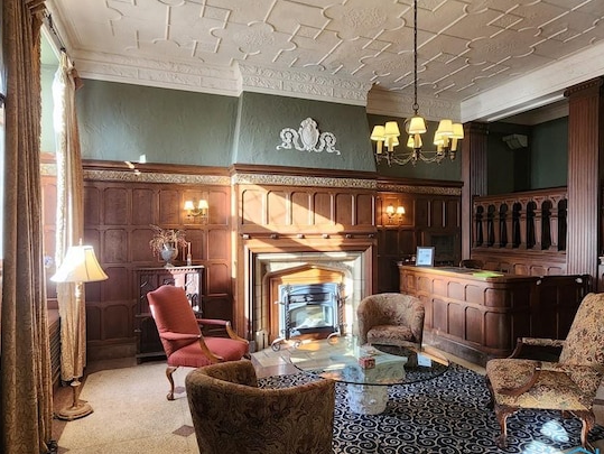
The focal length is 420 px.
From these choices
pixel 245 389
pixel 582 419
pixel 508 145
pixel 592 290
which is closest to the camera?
pixel 245 389

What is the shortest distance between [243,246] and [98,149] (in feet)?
7.44

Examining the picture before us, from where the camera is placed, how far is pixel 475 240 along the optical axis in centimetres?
745

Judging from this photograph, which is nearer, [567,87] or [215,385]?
[215,385]

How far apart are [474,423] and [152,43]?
5414 millimetres

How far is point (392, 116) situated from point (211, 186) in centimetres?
331

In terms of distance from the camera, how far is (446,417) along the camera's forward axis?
3666mm

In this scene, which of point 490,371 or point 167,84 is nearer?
point 490,371

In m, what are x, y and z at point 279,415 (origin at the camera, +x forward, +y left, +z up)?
(2.27, 0.12, -1.02)

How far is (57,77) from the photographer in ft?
15.3

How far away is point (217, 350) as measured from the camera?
4.26 m

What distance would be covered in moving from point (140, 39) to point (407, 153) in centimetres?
438

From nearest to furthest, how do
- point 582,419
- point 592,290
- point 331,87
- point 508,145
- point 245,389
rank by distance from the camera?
1. point 245,389
2. point 582,419
3. point 592,290
4. point 331,87
5. point 508,145

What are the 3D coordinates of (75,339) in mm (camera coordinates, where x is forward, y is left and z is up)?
(4680, 2457, -1221)

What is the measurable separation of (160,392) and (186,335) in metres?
0.78

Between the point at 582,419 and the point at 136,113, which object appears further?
the point at 136,113

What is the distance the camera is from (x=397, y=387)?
4416 mm

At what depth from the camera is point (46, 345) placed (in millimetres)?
3233

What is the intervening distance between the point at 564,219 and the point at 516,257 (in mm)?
937

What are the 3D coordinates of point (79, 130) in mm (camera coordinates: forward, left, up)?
(5486, 2821, 1220)

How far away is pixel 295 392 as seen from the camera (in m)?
2.31

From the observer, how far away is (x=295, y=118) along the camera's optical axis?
20.5 feet

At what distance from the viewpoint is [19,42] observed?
2975mm
